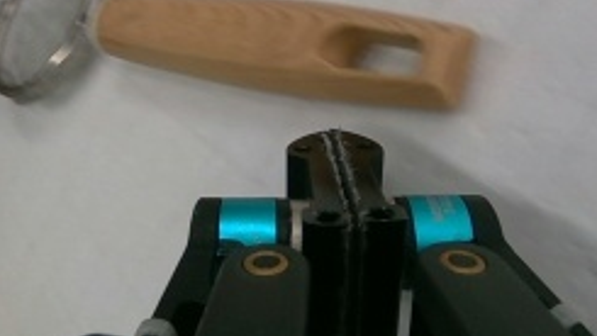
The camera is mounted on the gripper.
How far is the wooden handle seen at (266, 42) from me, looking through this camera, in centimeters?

12 centimeters.

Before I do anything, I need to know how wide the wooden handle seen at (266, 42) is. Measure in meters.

0.02 meters.

